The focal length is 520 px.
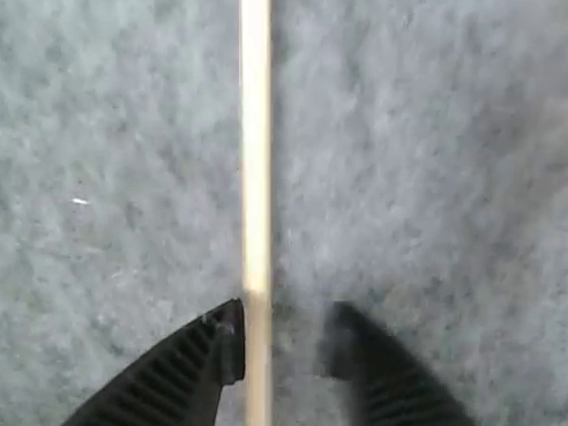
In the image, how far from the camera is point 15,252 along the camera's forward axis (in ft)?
0.421

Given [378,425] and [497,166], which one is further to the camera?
[497,166]

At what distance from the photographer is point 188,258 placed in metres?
0.136

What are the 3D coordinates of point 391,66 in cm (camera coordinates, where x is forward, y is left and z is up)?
(13.1, -2.6, 3.6)

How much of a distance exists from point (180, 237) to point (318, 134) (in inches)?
1.72

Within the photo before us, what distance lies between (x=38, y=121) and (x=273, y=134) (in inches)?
2.16

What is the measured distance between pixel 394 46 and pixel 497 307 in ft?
0.266

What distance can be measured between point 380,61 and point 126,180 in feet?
0.225

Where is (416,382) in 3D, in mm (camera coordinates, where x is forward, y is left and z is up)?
(100, -25, -32)

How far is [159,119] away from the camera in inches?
4.94

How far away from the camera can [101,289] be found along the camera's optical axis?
13.4 centimetres

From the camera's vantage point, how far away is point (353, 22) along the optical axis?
12.6cm

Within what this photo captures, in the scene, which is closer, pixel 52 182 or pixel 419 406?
pixel 419 406

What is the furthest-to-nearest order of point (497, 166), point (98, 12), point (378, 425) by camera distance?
point (497, 166) > point (98, 12) > point (378, 425)

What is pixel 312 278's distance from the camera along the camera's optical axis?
5.64 inches

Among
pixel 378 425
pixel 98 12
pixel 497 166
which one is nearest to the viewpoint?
pixel 378 425

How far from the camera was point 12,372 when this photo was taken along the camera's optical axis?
5.38 inches

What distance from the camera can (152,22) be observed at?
0.119 m

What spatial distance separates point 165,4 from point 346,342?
0.085 m

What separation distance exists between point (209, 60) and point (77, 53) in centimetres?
2.9

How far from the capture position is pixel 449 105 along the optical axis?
0.136 metres

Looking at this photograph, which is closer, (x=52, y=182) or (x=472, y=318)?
(x=52, y=182)

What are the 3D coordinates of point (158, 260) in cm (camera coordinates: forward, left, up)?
(13.5, 3.2, -1.2)
